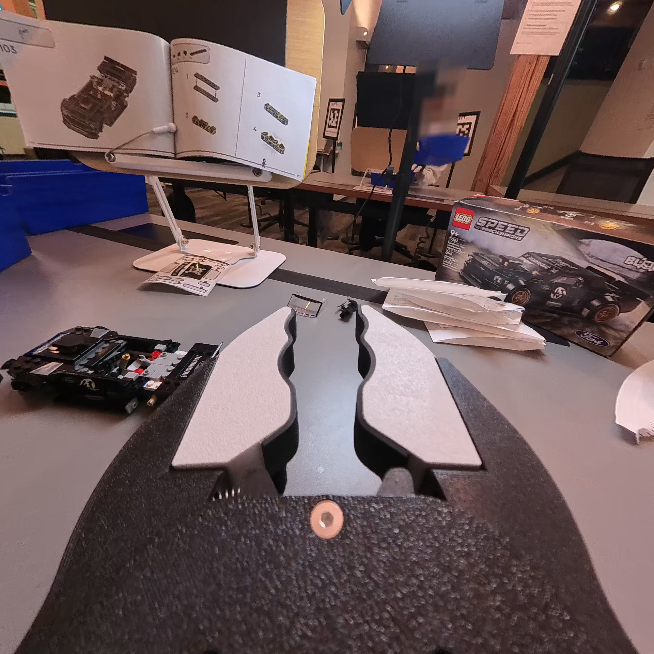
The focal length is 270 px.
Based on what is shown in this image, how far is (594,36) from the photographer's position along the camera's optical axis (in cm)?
379.8

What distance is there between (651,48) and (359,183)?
4.80 m

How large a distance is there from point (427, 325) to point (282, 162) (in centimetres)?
29.1

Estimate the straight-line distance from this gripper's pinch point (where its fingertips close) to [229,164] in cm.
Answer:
33.4

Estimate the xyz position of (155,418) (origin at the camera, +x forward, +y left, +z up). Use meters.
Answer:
(0.073, 0.046, -0.024)

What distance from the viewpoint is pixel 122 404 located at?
0.23m

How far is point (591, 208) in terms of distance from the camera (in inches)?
50.98

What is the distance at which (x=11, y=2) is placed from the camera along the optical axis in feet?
8.88

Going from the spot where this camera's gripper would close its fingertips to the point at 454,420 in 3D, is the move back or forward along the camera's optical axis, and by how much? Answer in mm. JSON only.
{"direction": "back", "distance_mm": 72}

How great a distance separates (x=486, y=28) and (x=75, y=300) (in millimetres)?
651

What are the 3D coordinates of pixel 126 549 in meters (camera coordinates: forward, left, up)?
(0.049, 0.036, -0.040)

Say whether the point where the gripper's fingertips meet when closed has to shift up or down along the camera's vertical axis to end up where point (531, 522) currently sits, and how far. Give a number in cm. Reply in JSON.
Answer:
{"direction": "down", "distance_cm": 4.6}

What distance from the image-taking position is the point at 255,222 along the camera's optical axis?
47.0 centimetres

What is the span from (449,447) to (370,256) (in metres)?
2.62

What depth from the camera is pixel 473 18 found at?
0.37 meters

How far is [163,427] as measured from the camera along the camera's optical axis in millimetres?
71

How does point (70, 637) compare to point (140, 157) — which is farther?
point (140, 157)

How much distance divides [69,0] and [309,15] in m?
0.28

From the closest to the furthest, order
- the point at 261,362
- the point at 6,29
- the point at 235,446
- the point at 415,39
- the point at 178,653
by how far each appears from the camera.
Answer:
the point at 178,653 → the point at 235,446 → the point at 261,362 → the point at 6,29 → the point at 415,39

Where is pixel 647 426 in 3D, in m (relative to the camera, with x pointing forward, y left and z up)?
(0.249, -0.291, -0.091)

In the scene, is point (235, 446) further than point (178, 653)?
Yes

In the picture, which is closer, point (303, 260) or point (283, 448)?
point (283, 448)

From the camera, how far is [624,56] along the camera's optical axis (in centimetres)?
379.7

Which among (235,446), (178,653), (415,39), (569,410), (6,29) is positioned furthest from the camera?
(415,39)

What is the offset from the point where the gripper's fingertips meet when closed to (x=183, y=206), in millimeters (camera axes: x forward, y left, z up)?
(2254, 1258, 1041)

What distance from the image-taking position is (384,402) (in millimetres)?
77

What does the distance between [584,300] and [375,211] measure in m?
1.39
